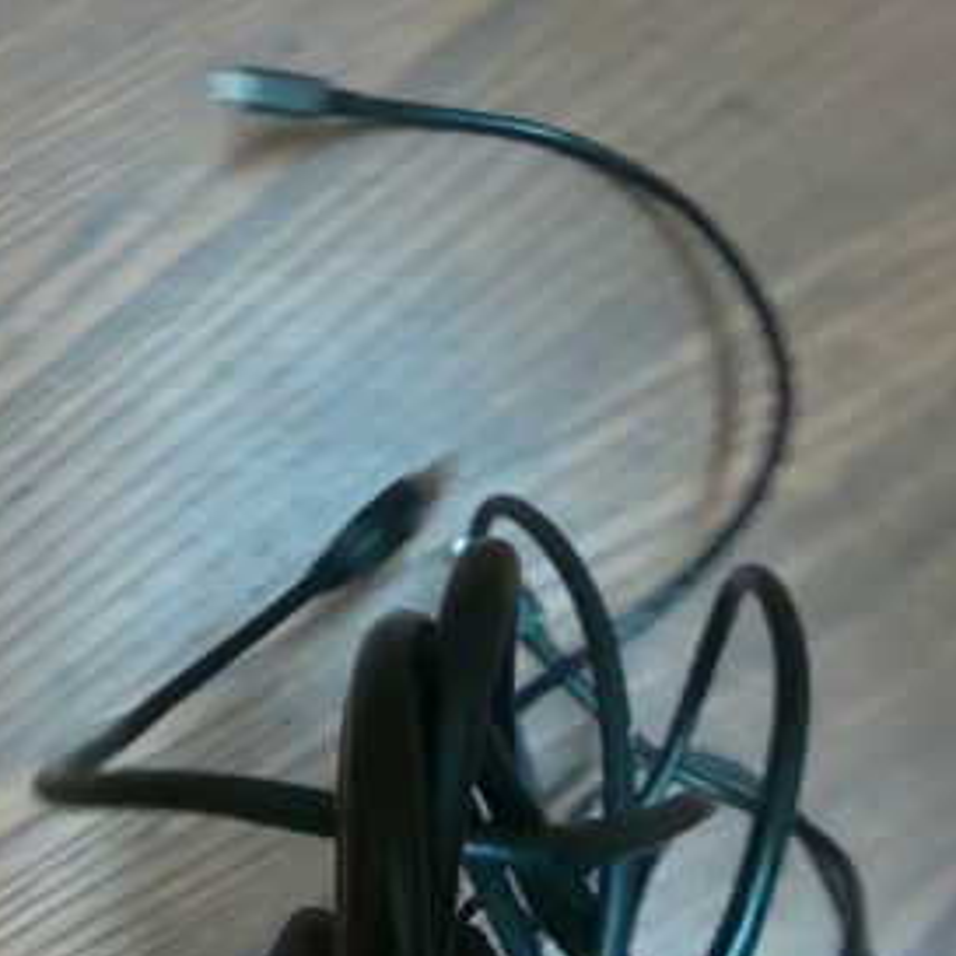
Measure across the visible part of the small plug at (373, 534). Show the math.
Real size ≈ 5.0 cm
Edges: (316, 584), (454, 465)
Apparent size = √((454 − 316)² + (584 − 465)²) = 182 px
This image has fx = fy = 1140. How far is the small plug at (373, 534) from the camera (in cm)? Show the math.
Depth = focal length × real size ÷ apparent size = 1140 × 5.0 ÷ 182 = 31.3 cm
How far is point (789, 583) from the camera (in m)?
0.32
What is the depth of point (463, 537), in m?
0.31
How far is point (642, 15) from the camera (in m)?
0.33
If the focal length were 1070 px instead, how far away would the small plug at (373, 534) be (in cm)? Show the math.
Depth = focal length × real size ÷ apparent size = 1070 × 5.0 ÷ 182 = 29.4 cm
